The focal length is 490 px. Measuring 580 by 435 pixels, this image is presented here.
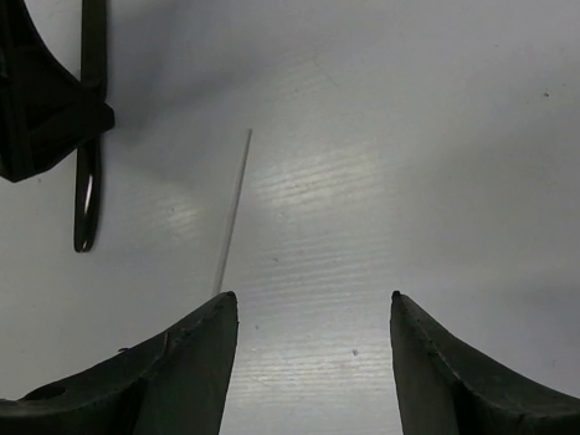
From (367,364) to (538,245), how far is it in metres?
0.108

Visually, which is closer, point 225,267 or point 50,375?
point 225,267

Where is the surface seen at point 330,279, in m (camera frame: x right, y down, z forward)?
(0.023, 0.034, 0.267)

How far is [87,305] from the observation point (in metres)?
0.334

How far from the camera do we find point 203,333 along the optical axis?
0.366 feet

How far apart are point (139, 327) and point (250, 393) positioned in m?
0.086

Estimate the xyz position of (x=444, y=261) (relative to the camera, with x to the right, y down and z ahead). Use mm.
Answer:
(79, 22, 243)

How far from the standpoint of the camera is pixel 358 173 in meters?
0.261

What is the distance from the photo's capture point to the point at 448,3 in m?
0.242

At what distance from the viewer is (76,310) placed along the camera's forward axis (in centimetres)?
33.8

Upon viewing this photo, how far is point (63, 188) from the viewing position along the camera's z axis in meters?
0.340

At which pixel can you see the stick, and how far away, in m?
(232,211), 0.290 m

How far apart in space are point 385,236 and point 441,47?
0.325ft

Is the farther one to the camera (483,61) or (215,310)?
(483,61)

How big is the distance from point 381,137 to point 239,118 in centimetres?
8.5

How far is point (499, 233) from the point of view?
232 mm

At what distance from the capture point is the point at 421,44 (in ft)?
0.811

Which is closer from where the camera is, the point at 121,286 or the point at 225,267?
the point at 225,267
